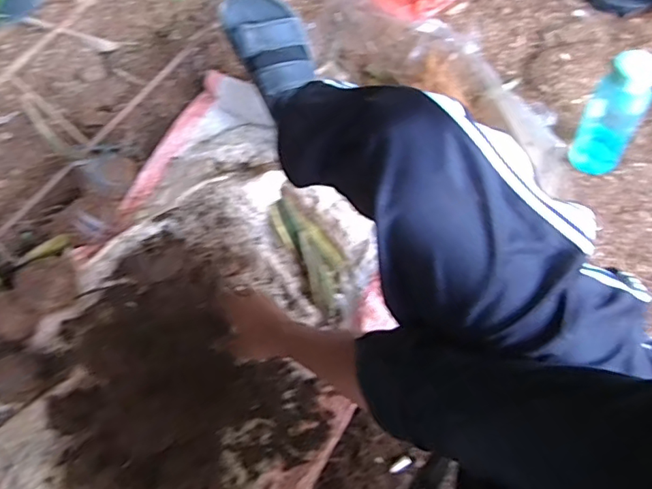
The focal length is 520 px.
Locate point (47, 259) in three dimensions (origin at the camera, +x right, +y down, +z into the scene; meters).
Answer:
(-0.418, 0.015, 0.811)

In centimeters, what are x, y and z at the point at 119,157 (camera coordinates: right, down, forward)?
(-32.9, -14.4, 83.0)

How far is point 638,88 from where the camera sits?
0.619m

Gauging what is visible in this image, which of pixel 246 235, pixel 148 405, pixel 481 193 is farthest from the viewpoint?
pixel 246 235

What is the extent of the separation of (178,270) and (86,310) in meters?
0.148

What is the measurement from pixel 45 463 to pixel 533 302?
2.365 ft

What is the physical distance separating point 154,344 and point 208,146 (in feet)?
1.065

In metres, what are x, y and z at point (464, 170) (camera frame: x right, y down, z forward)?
(0.094, -0.051, 0.338)

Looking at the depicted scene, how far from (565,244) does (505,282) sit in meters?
0.048

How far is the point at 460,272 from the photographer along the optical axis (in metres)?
0.356

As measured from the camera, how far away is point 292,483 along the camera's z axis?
0.734 metres

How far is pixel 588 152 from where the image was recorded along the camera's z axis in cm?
78.4

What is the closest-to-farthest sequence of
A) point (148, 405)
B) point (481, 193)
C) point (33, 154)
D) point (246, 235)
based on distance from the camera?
point (481, 193) < point (148, 405) < point (246, 235) < point (33, 154)

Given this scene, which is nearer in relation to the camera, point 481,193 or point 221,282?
point 481,193

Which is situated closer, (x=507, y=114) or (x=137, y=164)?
(x=507, y=114)

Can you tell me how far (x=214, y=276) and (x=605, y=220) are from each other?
1.982 feet

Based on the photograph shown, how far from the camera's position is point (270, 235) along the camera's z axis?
32.41 inches

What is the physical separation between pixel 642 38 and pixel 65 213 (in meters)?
0.991

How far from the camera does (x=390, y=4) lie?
89.3cm

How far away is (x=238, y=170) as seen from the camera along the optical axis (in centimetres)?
86.2

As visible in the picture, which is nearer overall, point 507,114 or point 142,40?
point 507,114

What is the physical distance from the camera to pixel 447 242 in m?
0.350

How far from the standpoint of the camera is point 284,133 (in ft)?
1.451
